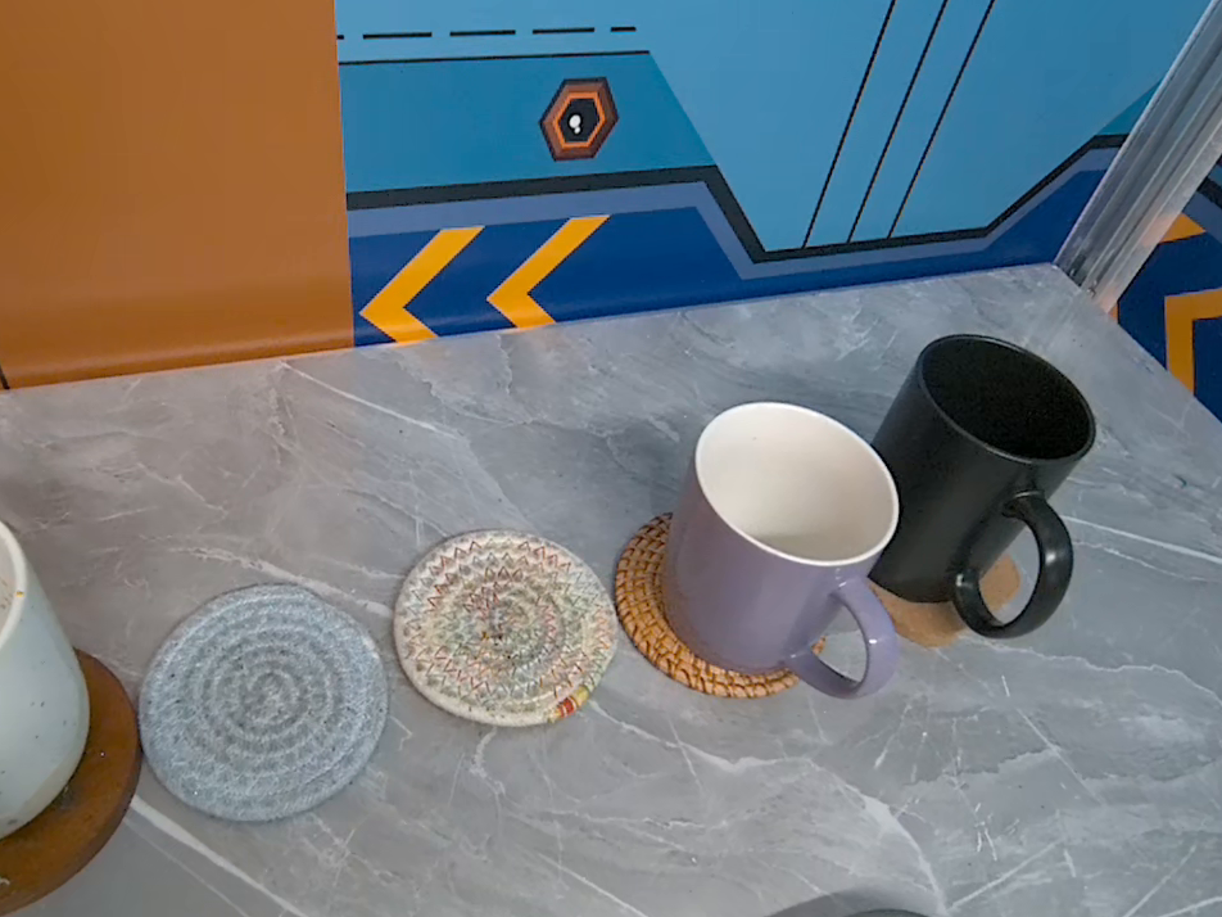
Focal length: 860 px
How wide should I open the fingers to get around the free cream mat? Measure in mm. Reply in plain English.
Just about 107 mm.

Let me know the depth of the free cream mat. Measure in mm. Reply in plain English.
I'd say 410 mm.

